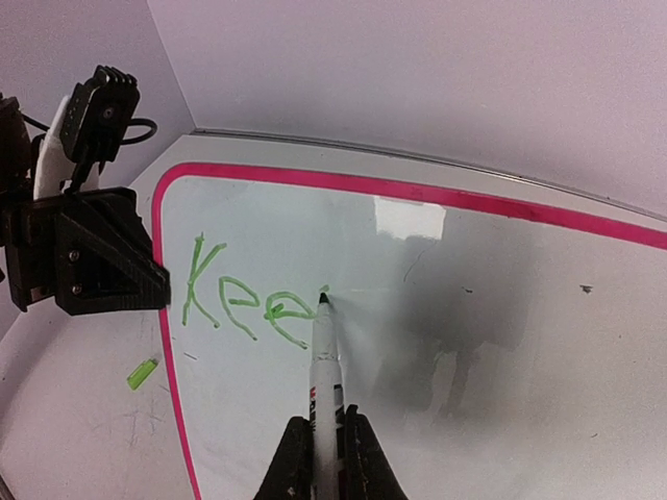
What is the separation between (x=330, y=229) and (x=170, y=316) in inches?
3.89

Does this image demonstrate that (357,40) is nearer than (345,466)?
No

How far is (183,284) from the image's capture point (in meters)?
0.16

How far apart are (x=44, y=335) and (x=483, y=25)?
30.21 inches

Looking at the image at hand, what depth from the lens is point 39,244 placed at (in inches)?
6.22

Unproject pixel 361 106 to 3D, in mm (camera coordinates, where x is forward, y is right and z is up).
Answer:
(572, 60, 243)

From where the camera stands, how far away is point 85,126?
0.514 ft

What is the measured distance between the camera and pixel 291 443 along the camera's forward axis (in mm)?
77

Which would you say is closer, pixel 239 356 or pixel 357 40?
pixel 239 356

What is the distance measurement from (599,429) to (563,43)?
0.44 metres

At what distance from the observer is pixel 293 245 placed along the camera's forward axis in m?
0.14

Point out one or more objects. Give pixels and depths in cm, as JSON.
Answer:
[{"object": "cap", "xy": [142, 373], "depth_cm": 36.0}, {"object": "white marker", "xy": [326, 365], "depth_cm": 11.0}]

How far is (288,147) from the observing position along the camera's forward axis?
0.62m

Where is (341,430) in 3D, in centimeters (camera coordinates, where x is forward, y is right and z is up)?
(8.6, 0.4, -4.7)

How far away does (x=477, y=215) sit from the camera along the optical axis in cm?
11.7

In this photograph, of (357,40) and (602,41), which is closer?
(602,41)

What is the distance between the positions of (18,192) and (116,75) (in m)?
0.12

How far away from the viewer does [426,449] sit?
147 mm
